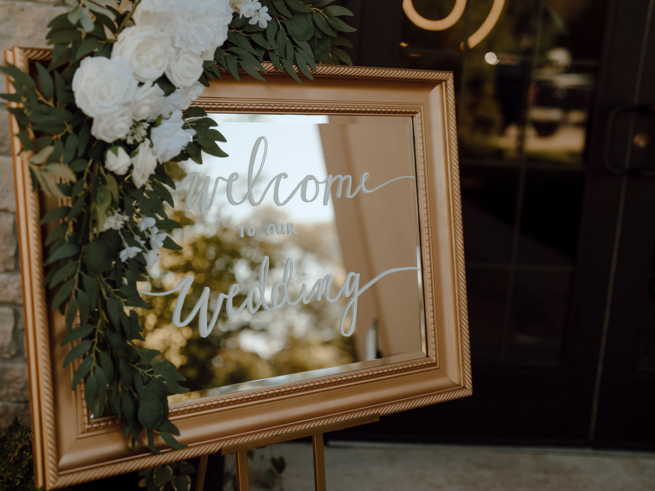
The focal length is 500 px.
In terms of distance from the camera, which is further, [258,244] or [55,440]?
[258,244]

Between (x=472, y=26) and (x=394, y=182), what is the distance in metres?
0.91

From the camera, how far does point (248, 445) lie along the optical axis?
0.90 m

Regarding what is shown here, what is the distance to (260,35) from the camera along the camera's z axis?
0.91m

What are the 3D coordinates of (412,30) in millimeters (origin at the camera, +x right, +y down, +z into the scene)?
(278, -701, 1625)

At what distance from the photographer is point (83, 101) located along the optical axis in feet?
2.26

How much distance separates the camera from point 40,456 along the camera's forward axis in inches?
29.7

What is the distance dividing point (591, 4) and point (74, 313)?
1.81 m

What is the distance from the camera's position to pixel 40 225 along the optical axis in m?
0.73

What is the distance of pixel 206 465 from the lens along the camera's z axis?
1103 millimetres

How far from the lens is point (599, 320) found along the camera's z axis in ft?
5.93

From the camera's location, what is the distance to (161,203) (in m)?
0.83

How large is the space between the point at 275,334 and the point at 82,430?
0.35 meters

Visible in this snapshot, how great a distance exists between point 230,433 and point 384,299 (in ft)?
1.30

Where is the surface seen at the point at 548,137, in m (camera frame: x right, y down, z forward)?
(0.78, -0.38, 1.77)

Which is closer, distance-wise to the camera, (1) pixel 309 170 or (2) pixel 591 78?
(1) pixel 309 170

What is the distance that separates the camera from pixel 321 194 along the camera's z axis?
38.6 inches

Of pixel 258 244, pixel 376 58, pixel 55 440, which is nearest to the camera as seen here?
pixel 55 440

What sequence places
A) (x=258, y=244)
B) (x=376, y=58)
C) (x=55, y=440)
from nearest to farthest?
(x=55, y=440), (x=258, y=244), (x=376, y=58)

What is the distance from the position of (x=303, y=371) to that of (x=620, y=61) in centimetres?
151

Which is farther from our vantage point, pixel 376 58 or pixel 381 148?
pixel 376 58

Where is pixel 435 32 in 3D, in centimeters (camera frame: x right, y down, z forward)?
(36, -70, 164)

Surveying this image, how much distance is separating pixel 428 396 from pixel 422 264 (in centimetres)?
28
